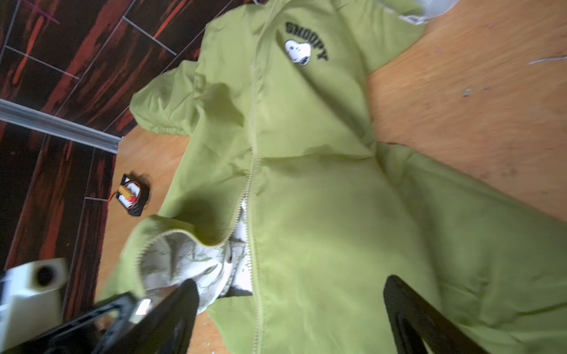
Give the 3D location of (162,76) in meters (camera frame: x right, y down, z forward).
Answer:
(-0.293, -0.214, 0.457)

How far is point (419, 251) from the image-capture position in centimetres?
16.0

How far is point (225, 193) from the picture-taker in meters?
0.294

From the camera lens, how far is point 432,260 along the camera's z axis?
0.174 metres

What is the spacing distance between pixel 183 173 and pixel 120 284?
140mm

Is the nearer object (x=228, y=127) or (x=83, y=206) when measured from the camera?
(x=228, y=127)

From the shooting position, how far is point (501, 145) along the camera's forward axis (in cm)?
17.7

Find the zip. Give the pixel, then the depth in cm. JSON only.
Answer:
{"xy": [253, 106], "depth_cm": 28.0}

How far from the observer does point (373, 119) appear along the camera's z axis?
9.45 inches

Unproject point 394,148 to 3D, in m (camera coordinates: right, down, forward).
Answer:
(0.116, -0.028, 0.218)

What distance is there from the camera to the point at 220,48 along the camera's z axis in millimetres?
325

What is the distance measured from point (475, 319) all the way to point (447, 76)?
0.213 m

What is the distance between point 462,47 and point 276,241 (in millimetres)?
285

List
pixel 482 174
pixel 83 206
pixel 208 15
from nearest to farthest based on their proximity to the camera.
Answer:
pixel 482 174 → pixel 208 15 → pixel 83 206

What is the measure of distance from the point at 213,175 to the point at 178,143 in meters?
0.237

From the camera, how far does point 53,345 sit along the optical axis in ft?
0.589

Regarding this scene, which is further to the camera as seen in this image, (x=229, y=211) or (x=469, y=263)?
(x=229, y=211)

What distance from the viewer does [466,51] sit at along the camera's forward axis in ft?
0.678
